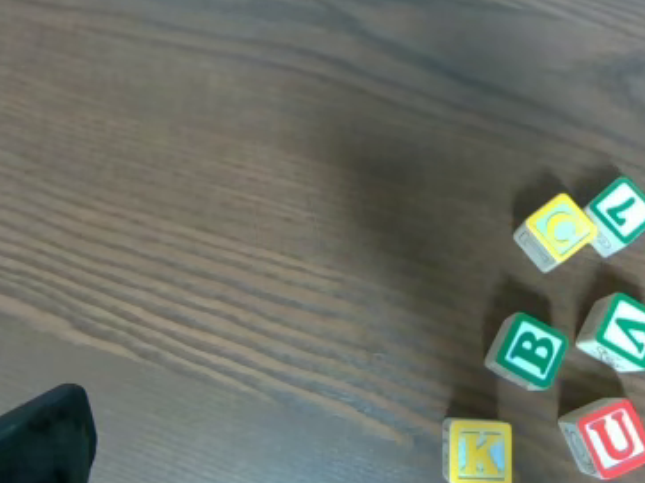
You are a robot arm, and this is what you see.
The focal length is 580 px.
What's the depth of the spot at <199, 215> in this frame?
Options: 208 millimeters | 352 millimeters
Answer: 352 millimeters
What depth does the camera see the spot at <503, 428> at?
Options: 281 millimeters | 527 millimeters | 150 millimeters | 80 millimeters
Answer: 281 millimeters
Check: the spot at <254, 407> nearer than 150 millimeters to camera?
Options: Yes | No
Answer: No
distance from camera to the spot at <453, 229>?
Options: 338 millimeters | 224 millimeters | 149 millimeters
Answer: 338 millimeters
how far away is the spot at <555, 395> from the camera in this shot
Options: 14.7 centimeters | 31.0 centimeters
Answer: 31.0 centimeters
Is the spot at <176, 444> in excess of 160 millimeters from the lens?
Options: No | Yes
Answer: Yes
